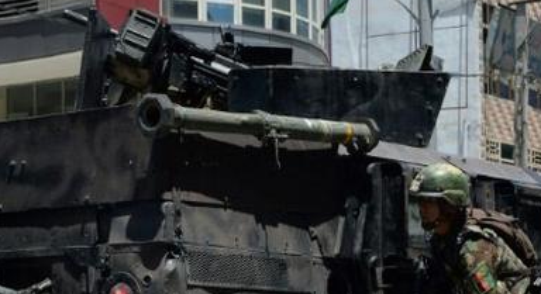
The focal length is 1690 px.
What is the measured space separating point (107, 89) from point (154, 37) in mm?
558

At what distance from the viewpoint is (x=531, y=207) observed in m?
11.4

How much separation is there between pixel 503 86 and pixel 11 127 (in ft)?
105

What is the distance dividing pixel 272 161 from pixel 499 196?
8.21 feet

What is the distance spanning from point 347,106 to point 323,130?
0.78 meters

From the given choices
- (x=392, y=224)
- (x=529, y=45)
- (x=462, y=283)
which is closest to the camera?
(x=462, y=283)

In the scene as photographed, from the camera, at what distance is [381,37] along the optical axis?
41039 mm

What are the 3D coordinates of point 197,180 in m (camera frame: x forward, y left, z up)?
(8.60, 0.37, -0.17)

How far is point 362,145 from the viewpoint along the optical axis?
9.40m

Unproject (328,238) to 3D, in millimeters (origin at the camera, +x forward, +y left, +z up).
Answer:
(9428, -326, -511)

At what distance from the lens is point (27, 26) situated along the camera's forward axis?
30648mm

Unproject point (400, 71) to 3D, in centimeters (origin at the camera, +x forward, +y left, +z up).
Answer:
(1026, -79, 46)

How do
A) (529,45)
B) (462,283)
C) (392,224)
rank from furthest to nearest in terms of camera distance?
(529,45), (392,224), (462,283)

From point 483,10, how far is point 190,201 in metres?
31.7

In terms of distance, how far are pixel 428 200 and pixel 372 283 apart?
1473 mm

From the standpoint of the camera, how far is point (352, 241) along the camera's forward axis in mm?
9544

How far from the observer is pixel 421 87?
1026 centimetres

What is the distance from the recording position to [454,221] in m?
8.29

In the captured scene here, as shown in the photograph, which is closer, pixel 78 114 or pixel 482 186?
pixel 78 114

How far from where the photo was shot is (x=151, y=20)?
964 cm

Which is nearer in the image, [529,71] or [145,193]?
[145,193]

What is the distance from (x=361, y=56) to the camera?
135 ft

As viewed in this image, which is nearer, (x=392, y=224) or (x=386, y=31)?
(x=392, y=224)
